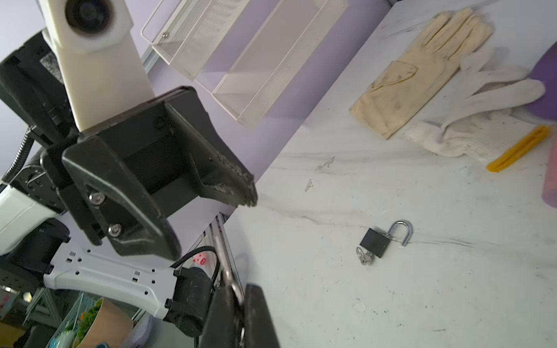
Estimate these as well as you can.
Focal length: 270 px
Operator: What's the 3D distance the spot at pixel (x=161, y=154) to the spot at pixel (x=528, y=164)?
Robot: It comes to 15.7 in.
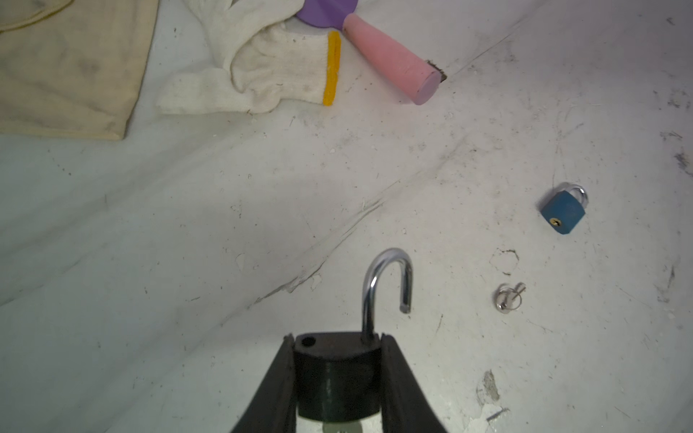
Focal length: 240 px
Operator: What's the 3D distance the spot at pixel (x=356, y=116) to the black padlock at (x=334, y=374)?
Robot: It comes to 7.2 in.
